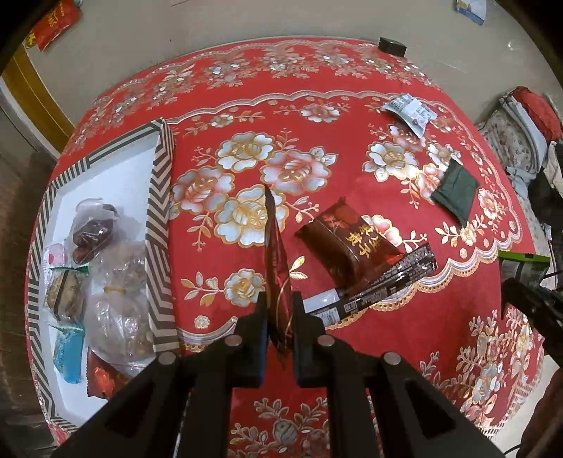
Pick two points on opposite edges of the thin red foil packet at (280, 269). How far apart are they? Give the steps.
Physical size ~ 1.3 cm
Edge pixels: (265, 271), (289, 269)
Apparent size = sqrt((289 - 265)**2 + (271 - 269)**2) = 24 px
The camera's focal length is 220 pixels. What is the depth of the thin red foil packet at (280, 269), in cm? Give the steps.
Distance from the camera = focal length * physical size / apparent size = 220 * 1.3 / 24 = 11.9 cm
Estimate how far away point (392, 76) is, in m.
0.27
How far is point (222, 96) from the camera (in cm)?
24.5
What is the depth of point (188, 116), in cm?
23.2
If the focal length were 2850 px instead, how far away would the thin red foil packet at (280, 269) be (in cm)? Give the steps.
Distance from the camera = focal length * physical size / apparent size = 2850 * 1.3 / 24 = 154.4 cm
